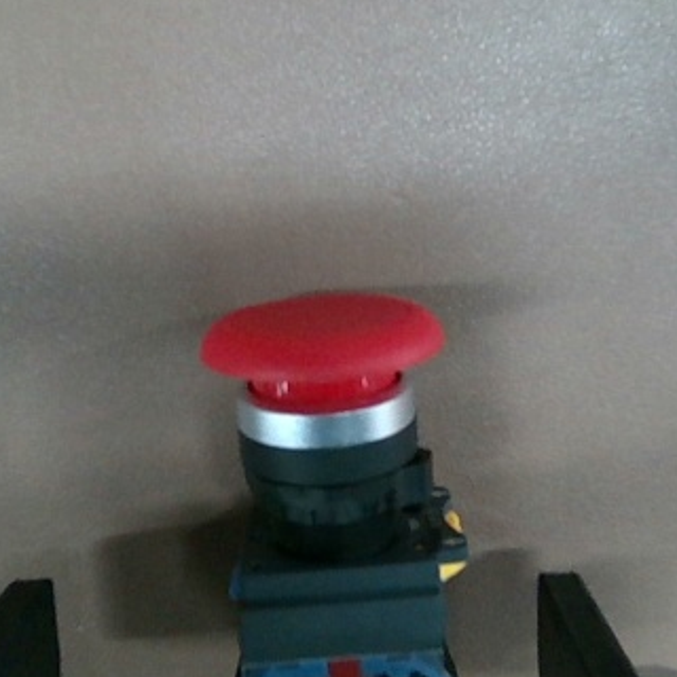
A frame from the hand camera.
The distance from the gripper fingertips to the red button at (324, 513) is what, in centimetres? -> Distance is 4.5 centimetres.
